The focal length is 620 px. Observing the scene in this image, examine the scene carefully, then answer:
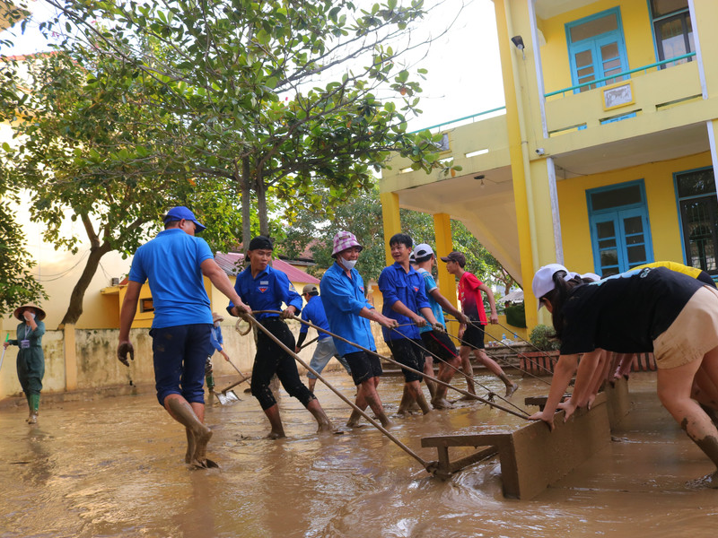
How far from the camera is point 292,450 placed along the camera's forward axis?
459 cm

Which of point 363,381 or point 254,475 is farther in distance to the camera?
point 363,381

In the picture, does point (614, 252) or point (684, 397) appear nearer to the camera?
point (684, 397)

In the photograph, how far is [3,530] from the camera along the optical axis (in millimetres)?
2845

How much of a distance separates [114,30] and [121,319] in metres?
4.08

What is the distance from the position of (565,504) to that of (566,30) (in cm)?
1259

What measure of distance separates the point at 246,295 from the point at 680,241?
387 inches

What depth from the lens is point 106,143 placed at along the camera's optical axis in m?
9.31

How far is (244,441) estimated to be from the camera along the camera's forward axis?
5232mm

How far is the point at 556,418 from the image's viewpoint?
3222 mm

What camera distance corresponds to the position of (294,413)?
7.45m

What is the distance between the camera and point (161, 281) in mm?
4253

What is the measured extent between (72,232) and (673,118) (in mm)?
16768

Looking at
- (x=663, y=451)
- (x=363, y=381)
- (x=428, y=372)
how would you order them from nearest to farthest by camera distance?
1. (x=663, y=451)
2. (x=363, y=381)
3. (x=428, y=372)

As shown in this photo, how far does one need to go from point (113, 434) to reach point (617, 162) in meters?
10.6

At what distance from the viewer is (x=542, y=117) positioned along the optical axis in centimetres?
1195

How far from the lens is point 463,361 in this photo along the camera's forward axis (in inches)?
284

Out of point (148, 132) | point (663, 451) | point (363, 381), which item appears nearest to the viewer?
point (663, 451)

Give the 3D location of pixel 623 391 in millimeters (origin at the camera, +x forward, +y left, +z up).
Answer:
(5316, -2283, -1058)

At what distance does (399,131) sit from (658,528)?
6844mm

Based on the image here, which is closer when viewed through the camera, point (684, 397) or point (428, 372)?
point (684, 397)

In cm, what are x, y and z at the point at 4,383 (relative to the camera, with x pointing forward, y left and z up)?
(1193, 671, -216)

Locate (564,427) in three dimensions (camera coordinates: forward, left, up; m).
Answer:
(3.33, -1.11, -0.86)
